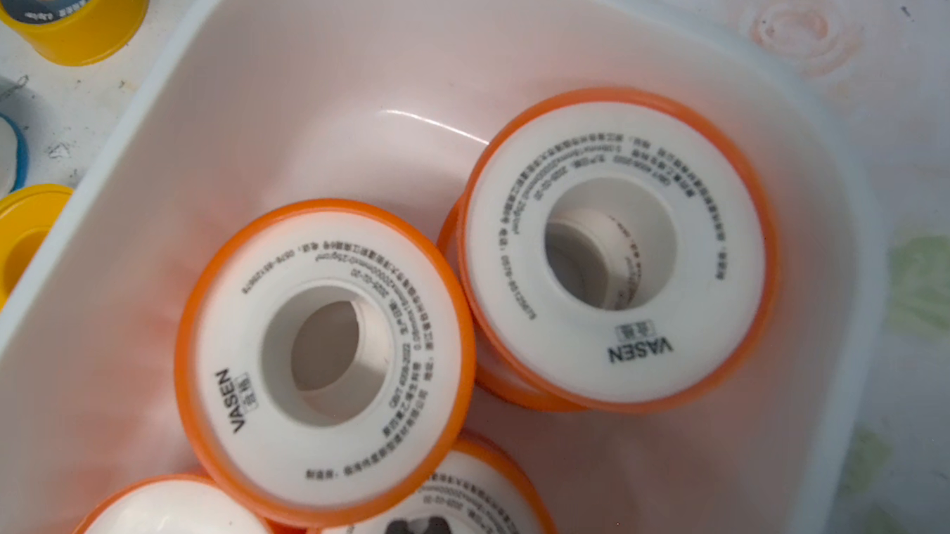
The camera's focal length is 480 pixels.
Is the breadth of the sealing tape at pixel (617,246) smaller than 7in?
Yep

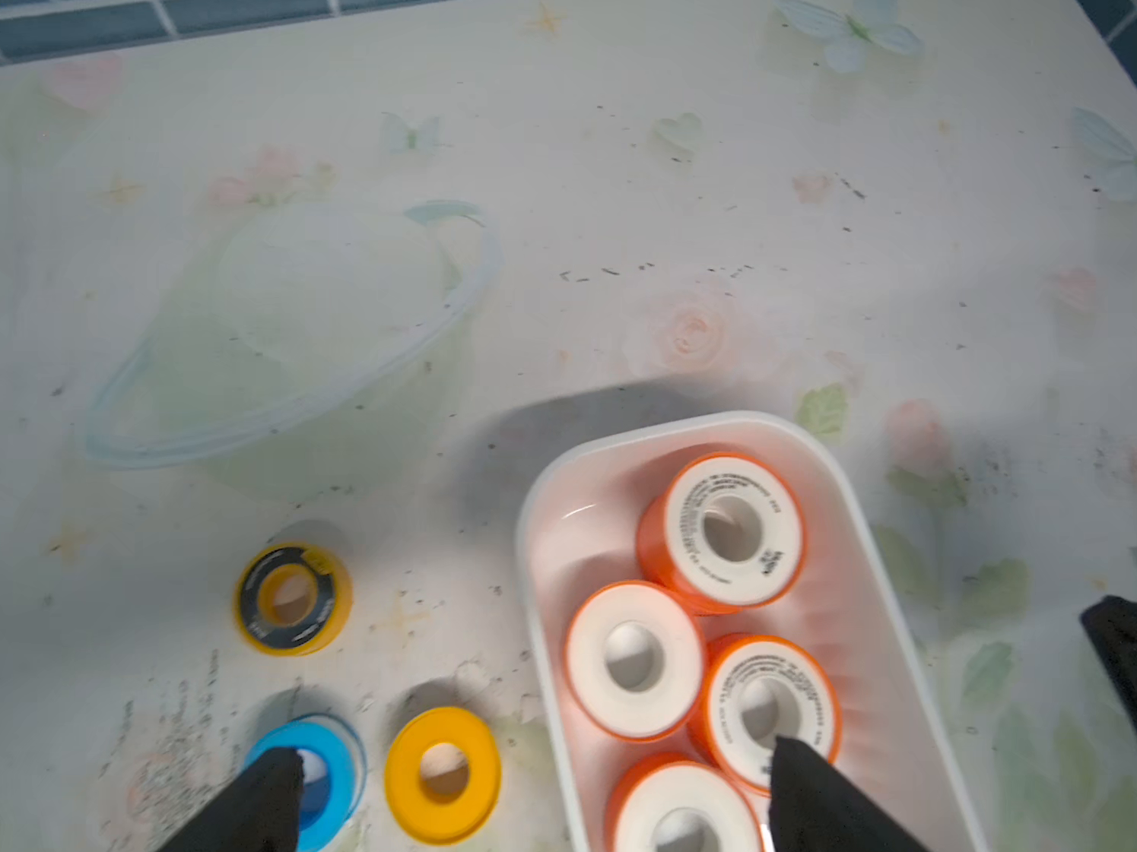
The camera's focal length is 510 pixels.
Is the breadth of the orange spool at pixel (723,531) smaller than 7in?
Yep

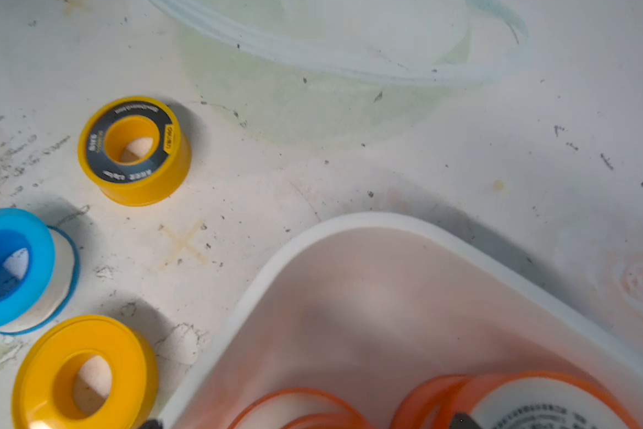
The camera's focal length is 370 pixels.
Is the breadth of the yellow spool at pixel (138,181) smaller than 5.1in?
Yep

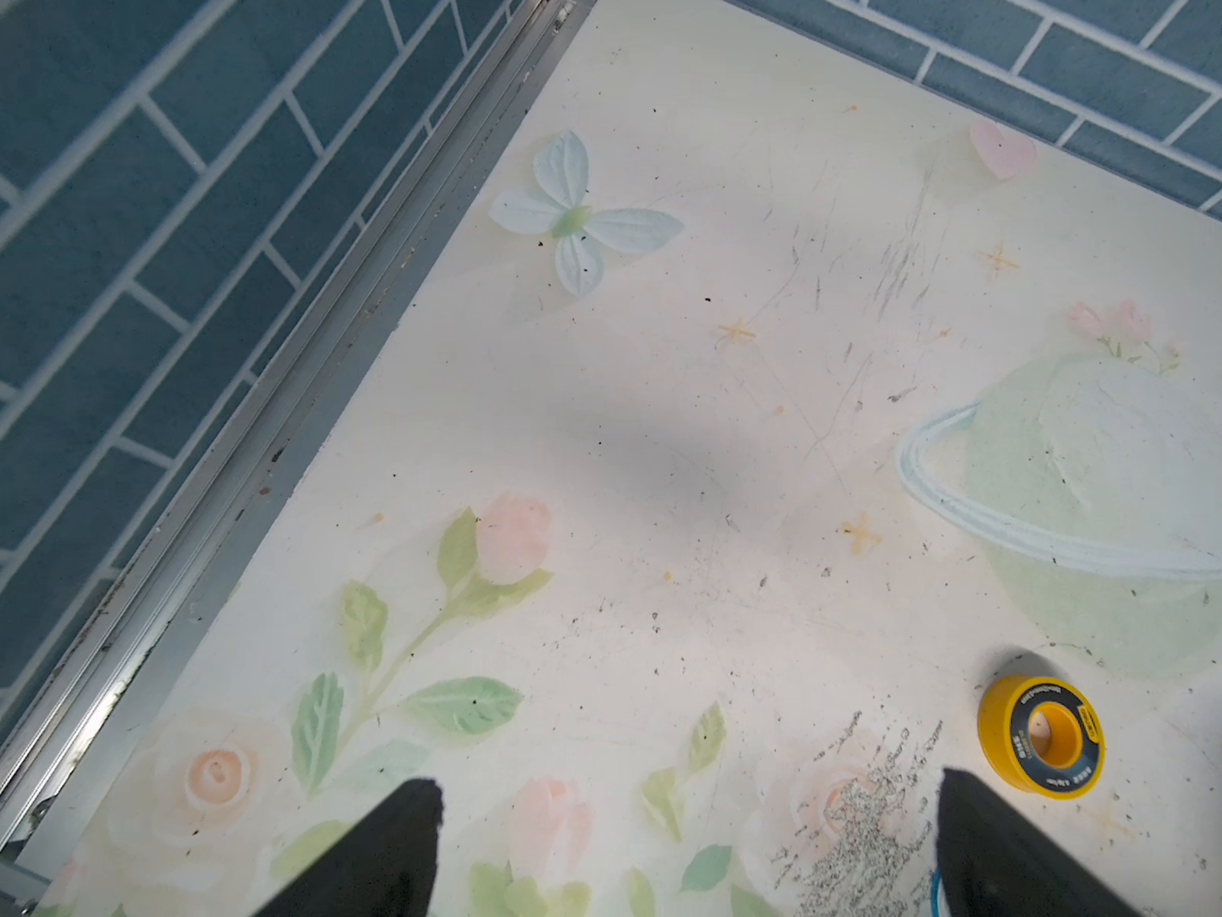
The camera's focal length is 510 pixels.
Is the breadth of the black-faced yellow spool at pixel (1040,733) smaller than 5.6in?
Yep

